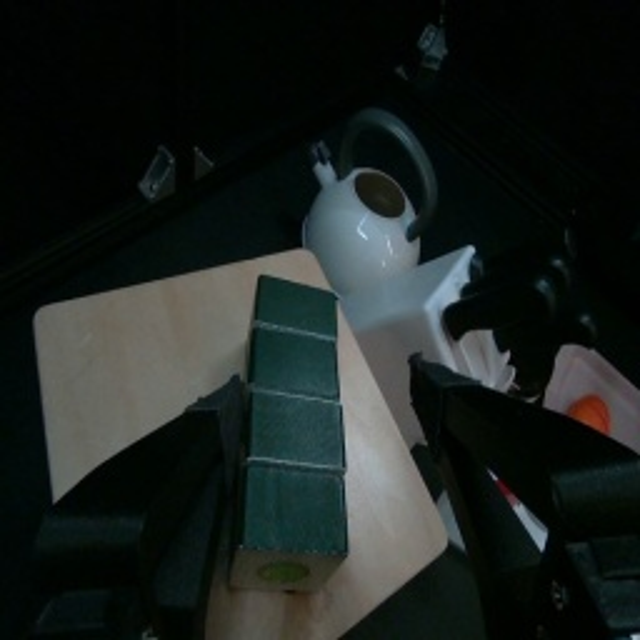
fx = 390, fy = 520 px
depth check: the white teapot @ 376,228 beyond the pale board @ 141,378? Yep
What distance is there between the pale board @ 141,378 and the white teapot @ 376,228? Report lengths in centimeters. 20.7
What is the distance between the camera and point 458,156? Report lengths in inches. 20.8
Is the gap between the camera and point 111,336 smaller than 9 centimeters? Nope
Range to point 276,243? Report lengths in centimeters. 37.6
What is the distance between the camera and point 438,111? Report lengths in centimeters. 54.2
